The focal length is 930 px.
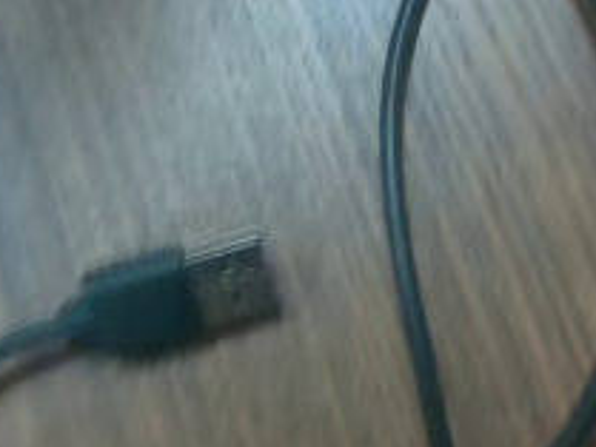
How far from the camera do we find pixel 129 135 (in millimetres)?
162

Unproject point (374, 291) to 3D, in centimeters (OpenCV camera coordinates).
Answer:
(1.3, 1.1, 15.1)

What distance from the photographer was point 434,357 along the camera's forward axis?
0.483 ft

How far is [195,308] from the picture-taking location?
15.2 centimetres

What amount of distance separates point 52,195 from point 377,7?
0.214ft

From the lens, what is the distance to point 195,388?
0.151 meters

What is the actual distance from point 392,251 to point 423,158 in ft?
0.055

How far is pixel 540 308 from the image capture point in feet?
0.483

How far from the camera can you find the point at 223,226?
15.6 cm

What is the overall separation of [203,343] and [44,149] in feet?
0.148

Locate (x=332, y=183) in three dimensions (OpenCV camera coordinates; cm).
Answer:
(0.6, -0.7, 15.6)

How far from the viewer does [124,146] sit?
162mm

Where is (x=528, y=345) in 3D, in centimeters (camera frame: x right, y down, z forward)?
(3.7, 2.0, 14.6)

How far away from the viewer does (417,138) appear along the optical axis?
15.6 cm

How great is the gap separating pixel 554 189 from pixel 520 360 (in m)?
0.029

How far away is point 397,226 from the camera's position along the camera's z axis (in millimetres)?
153

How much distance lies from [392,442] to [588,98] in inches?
2.58
